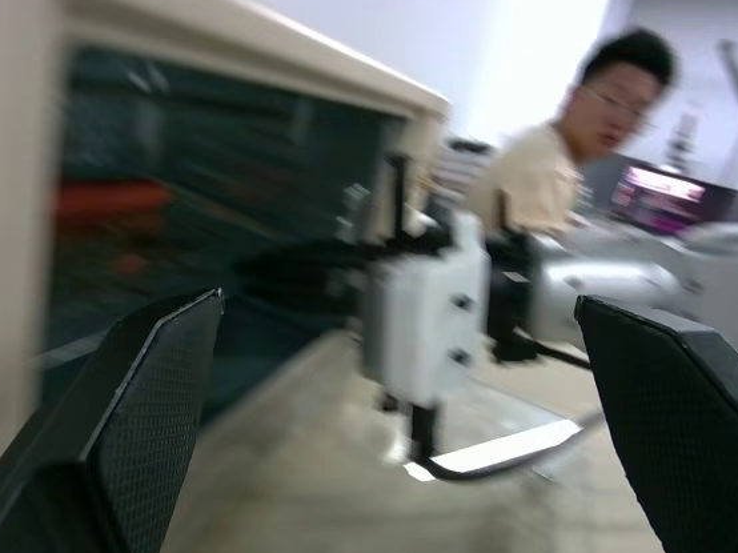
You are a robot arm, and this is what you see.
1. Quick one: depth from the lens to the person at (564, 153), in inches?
Roughly 43.6 in.
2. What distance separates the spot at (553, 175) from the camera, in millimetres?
The depth is 1073 mm.
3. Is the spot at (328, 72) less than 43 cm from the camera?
Yes.
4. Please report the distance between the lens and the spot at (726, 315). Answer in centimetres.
I'd say 22.7 cm.
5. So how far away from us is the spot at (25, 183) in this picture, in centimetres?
That's 11.2 cm.
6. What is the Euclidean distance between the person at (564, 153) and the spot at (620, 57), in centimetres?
It's about 20.6 cm.
